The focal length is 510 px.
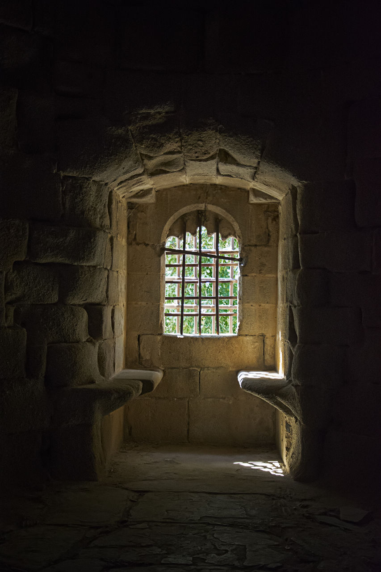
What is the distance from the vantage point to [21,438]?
3535mm

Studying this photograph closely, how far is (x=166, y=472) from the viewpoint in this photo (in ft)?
13.7

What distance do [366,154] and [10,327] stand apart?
2.72 metres

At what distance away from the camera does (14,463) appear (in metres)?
3.50

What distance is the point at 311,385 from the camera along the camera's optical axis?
3684 millimetres

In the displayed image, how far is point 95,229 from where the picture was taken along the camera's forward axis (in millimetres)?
3871

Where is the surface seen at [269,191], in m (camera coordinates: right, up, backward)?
(0.71, 0.86, -4.60)

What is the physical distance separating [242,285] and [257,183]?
121 cm

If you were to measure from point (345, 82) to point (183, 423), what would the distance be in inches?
140

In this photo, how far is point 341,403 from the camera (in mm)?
3602

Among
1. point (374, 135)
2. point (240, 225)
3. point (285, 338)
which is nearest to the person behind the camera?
point (374, 135)

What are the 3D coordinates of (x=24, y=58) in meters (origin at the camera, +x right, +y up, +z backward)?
(-1.15, 1.58, -3.55)

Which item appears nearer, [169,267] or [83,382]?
[83,382]

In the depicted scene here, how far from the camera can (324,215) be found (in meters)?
3.67

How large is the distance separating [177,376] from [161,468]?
1166 millimetres

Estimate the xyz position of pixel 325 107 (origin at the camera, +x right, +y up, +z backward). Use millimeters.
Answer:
(947, 1253, -3586)

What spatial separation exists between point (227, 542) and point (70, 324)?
1812mm

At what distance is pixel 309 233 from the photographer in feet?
12.3

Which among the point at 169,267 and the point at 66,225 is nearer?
the point at 66,225

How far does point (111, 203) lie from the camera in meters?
4.29

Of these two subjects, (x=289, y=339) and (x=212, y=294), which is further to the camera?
(x=212, y=294)

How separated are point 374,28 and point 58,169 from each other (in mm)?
2401

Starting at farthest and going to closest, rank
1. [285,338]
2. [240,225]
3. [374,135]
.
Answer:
[240,225] > [285,338] > [374,135]
